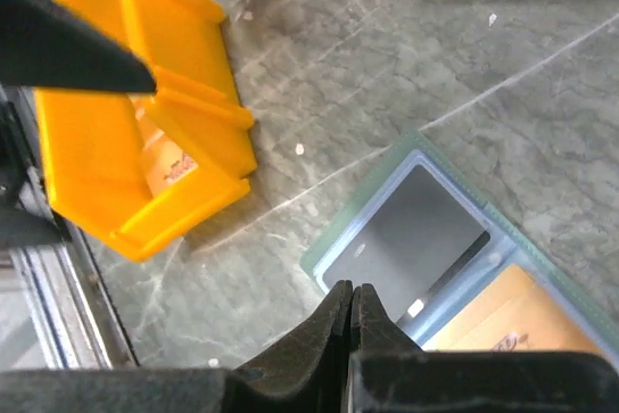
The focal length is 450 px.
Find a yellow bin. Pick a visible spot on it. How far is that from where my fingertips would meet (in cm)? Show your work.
Where the fingertips would meet: pixel (362, 287), depth ≈ 14.9 cm
Yellow bin: pixel (151, 9), depth ≈ 26.0 cm
Ahead = object depth - fingertip depth = 26.0 - 14.9 = 11.1 cm
Right of the fingertips ≈ -12.6 cm
Down from the fingertips ≈ -15.0 cm
Distance = √(ahead² + right² + down²) = √(11.1² + (-12.6)² + (-15.0)²) = 22.5 cm
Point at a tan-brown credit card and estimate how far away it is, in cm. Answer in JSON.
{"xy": [513, 314], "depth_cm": 20.1}
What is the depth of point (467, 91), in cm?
22.3
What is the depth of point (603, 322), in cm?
18.4
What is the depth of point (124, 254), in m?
0.310
